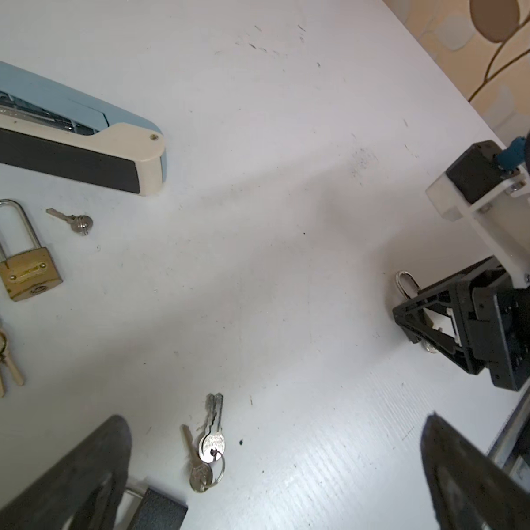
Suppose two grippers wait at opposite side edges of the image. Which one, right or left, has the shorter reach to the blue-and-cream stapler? left
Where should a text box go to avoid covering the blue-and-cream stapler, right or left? right
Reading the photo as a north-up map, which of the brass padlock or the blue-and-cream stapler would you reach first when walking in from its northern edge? the blue-and-cream stapler
